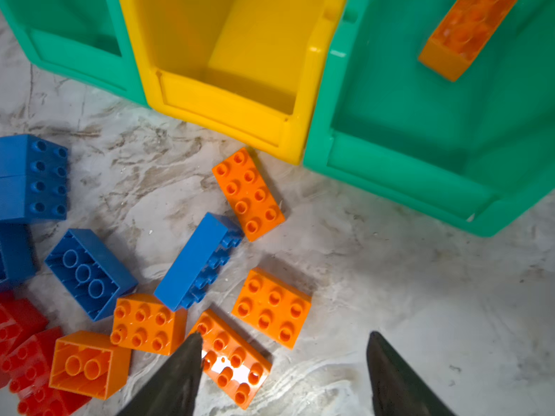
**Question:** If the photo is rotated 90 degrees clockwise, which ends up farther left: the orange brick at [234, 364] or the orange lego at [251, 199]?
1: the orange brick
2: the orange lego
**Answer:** 1

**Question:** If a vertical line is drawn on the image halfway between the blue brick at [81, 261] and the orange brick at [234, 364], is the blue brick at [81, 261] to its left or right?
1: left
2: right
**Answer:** 1

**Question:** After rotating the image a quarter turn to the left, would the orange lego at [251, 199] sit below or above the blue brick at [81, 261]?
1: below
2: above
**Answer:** 2

